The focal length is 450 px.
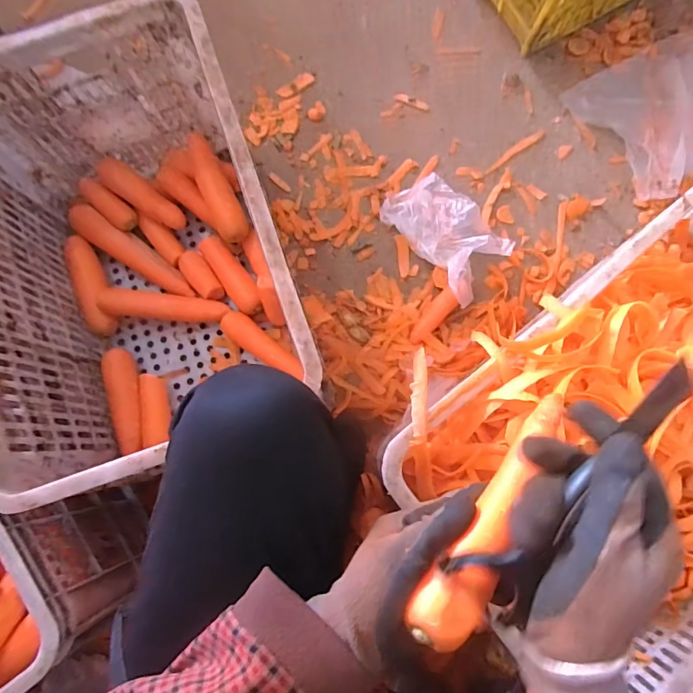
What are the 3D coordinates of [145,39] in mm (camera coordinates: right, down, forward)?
(-245, -374, 584)

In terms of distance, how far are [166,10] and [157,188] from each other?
0.760ft

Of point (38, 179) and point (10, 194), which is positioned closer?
point (10, 194)

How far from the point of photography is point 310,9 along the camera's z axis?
0.874m

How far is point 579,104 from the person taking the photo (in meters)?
0.817

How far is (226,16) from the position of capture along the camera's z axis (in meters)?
0.864

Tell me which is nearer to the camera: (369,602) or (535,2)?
(369,602)

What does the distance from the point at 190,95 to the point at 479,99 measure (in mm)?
491

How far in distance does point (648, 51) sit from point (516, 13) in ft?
0.814

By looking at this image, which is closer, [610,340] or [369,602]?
[369,602]

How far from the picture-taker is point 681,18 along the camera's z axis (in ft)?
2.785

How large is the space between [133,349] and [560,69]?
87.9 centimetres

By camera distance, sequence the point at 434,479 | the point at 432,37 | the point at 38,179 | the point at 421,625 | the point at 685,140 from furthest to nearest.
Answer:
the point at 432,37, the point at 685,140, the point at 38,179, the point at 434,479, the point at 421,625

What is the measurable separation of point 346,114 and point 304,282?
313 mm

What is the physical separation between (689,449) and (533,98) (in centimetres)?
65.8

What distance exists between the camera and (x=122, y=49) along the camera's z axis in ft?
1.941

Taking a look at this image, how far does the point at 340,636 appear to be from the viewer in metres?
0.273

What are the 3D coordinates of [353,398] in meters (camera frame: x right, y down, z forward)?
(0.013, 0.084, 0.713)

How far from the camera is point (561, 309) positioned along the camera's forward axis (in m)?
0.470

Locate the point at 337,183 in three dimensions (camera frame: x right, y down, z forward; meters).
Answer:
(-0.013, -0.276, 0.796)

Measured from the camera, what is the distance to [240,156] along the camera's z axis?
502mm

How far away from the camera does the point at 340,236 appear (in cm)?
77.6

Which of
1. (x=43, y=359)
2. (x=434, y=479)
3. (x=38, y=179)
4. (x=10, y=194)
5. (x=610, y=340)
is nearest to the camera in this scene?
(x=610, y=340)
